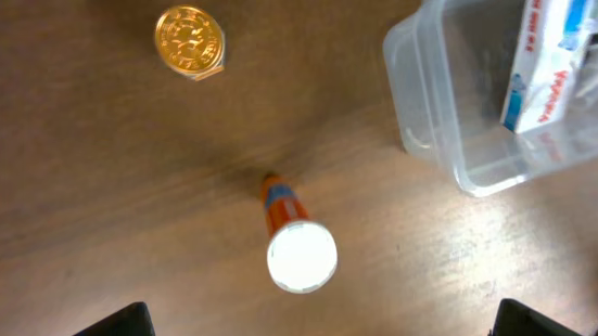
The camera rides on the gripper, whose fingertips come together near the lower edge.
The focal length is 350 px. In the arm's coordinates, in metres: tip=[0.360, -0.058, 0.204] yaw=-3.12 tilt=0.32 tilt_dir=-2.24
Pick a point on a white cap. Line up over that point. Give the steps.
White cap: at (302, 250)
Where the gripper would land: (291, 232)
Gap right in the picture ≈ 0.005 m
Gap up in the picture ≈ -0.010 m
Picture right, in the arm's axes = (cos(yaw), sin(yaw)) = (cos(-3.12), sin(-3.12)) = (-1.000, -0.022)
Picture up, in the arm's axes = (-sin(yaw), cos(yaw)) = (0.022, -1.000)
Move = gap right * picture right + gap up * picture up = 0.005 * (-1.000, -0.022) + (-0.010) * (0.022, -1.000) = (-0.005, 0.010) m
New position = tip + move = (0.360, -0.058) + (-0.005, 0.010) = (0.355, -0.048) m
Length of the move = sqrt((-0.005)^2 + 0.010^2) = 0.011 m
Lined up before the move (within 0.02 m)? 0.011 < 0.02, so yes
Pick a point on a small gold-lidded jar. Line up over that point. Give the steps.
Small gold-lidded jar: at (189, 36)
Where the gripper would land: (291, 232)
Gap right in the picture ≈ -0.053 m
Gap up in the picture ≈ 0.102 m
Picture right, in the arm's axes = (cos(yaw), sin(yaw)) = (cos(-3.12), sin(-3.12)) = (-1.000, -0.022)
Picture up, in the arm's axes = (-sin(yaw), cos(yaw)) = (0.022, -1.000)
Move = gap right * picture right + gap up * picture up = -0.053 * (-1.000, -0.022) + 0.102 * (0.022, -1.000) = (0.055, -0.101) m
New position = tip + move = (0.360, -0.058) + (0.055, -0.101) = (0.415, -0.159) m
Length of the move = sqrt(0.055^2 + (-0.101)^2) = 0.115 m
Lined up before the move (within 0.02 m)? 0.115 >= 0.02, so no
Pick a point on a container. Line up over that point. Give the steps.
Container: at (457, 65)
Where the gripper would land: (291, 232)
Gap right in the picture ≈ 0.162 m
Gap up in the picture ≈ 0.101 m
Picture right, in the arm's axes = (cos(yaw), sin(yaw)) = (cos(-3.12), sin(-3.12)) = (-1.000, -0.022)
Picture up, in the arm's axes = (-sin(yaw), cos(yaw)) = (0.022, -1.000)
Move = gap right * picture right + gap up * picture up = 0.162 * (-1.000, -0.022) + 0.101 * (0.022, -1.000) = (-0.160, -0.105) m
New position = tip + move = (0.360, -0.058) + (-0.160, -0.105) = (0.200, -0.163) m
Length of the move = sqrt((-0.160)^2 + (-0.105)^2) = 0.191 m
Lined up before the move (within 0.02 m)? 0.191 >= 0.02, so no
